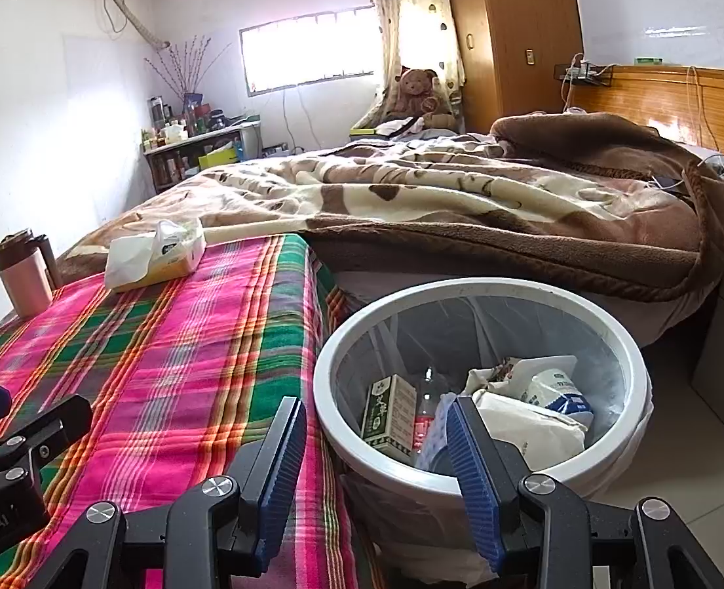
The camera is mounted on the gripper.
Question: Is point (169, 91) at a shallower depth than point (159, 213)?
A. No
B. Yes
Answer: A.

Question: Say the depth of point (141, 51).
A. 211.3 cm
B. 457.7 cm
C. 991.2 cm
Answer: A.

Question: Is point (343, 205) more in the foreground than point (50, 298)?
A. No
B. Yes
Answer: A.

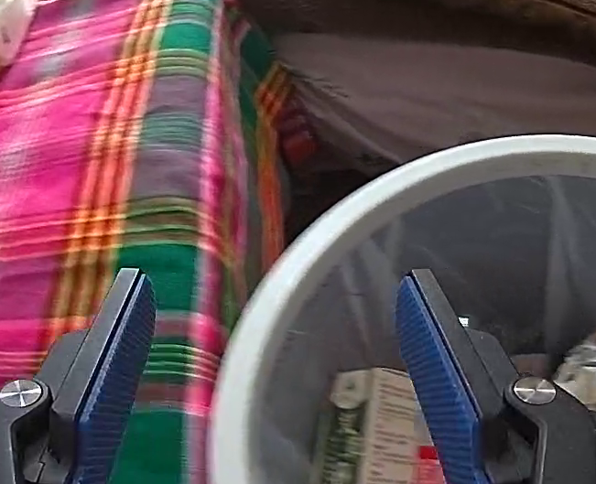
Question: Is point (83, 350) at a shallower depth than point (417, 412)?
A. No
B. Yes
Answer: B.

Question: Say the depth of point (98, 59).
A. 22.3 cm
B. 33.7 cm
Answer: B.

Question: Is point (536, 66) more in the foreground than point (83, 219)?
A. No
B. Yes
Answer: A.

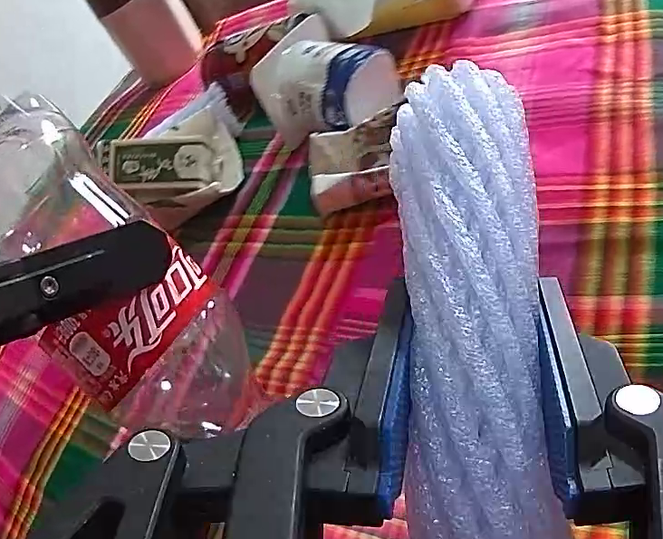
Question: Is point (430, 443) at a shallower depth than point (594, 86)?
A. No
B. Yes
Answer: B.

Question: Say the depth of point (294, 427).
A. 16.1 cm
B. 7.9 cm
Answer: B.

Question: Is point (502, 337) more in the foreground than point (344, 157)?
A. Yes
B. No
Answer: A.

